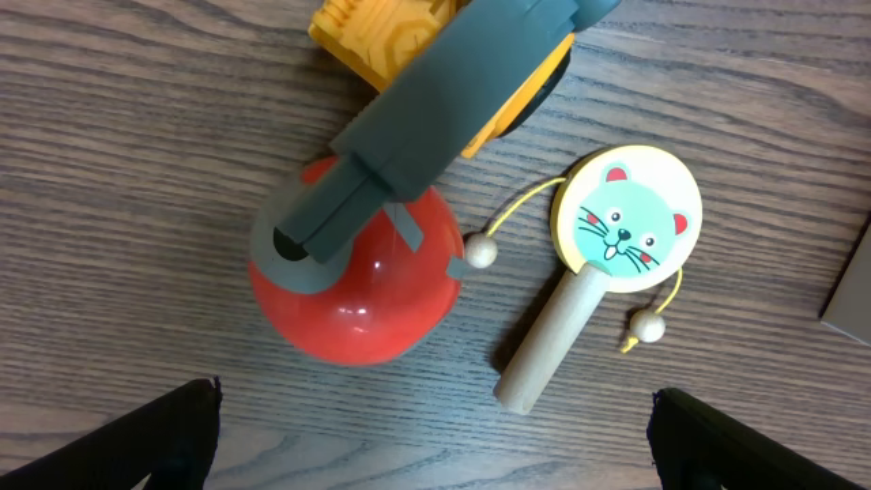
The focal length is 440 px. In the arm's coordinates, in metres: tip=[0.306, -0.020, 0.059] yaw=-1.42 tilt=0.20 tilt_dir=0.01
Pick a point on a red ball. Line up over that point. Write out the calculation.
Red ball: pixel (355, 324)
Going straight down, the gripper lands at: (431, 290)
Gap right in the image ≈ -0.018 m
Gap up in the image ≈ 0.013 m (measured in the arm's xy plane; from this camera angle, the point appears below the landing spot)
Image right, in the arm's axes = (cos(yaw), sin(yaw)) = (cos(-1.42), sin(-1.42)) = (0.150, -0.989)
Image up, in the arm's axes = (-sin(yaw), cos(yaw)) = (0.989, 0.150)
Move = gap right × image right + gap up × image up = -0.018 × (0.150, -0.989) + 0.013 × (0.989, 0.150) = (0.010, 0.020) m
Target = tip + move = (0.306, -0.020) + (0.010, 0.020) = (0.316, 0.000) m
Length of the move = √(0.010² + 0.020²) = 0.022 m
Lined up before moving (within 0.02 m)? 0.022 ≥ 0.02, so no
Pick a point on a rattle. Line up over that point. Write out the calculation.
Rattle: pixel (628, 203)
Going straight down, the gripper lands at: (431, 290)
Gap right in the image ≈ 0.064 m
Gap up in the image ≈ 0.035 m
Image right, in the arm's axes = (cos(yaw), sin(yaw)) = (cos(-1.42), sin(-1.42)) = (0.150, -0.989)
Image up, in the arm's axes = (-sin(yaw), cos(yaw)) = (0.989, 0.150)
Move = gap right × image right + gap up × image up = 0.064 × (0.150, -0.989) + 0.035 × (0.989, 0.150) = (0.044, -0.058) m
Target = tip + move = (0.306, -0.020) + (0.044, -0.058) = (0.350, -0.078) m
Length of the move = √(0.044² + (-0.058)²) = 0.073 m
Lined up before moving (within 0.02 m)? 0.073 ≥ 0.02, so no
